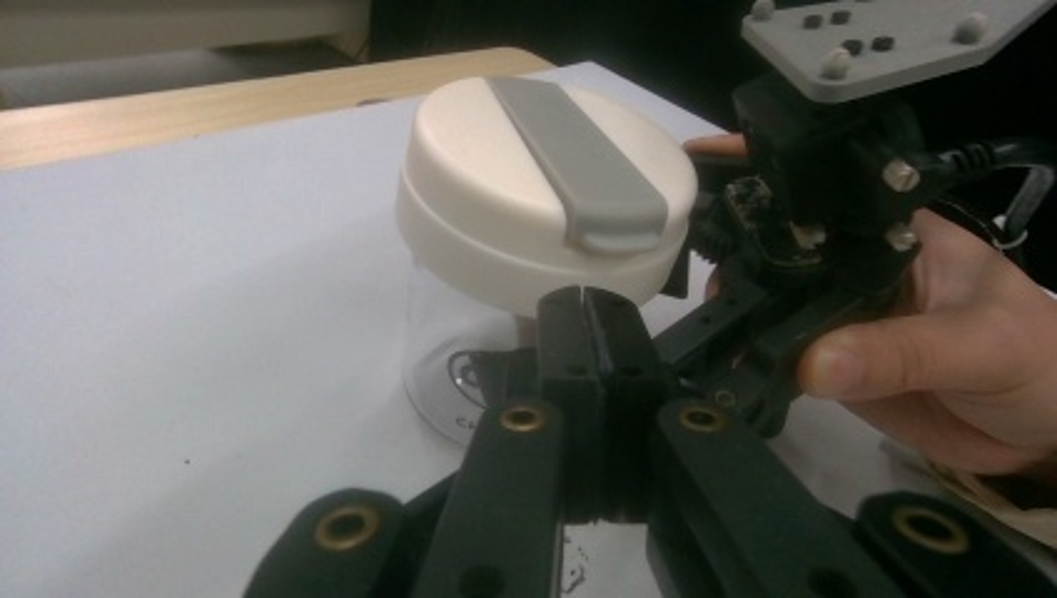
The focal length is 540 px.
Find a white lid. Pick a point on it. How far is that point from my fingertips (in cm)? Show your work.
Where the fingertips would meet: pixel (575, 335), depth ≈ 11.4 cm
White lid: pixel (497, 230), depth ≈ 12.6 cm
Forward = object depth - fingertip depth = 12.6 - 11.4 = 1.2 cm
Right of the fingertips ≈ -1.7 cm
Down from the fingertips ≈ -2.3 cm
Total distance = √(forward² + right² + down²) = √(1.2² + (-1.7)² + (-2.3)²) = 3.1 cm
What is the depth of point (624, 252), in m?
0.126
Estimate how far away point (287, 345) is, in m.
0.219
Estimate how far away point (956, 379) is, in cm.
13.9
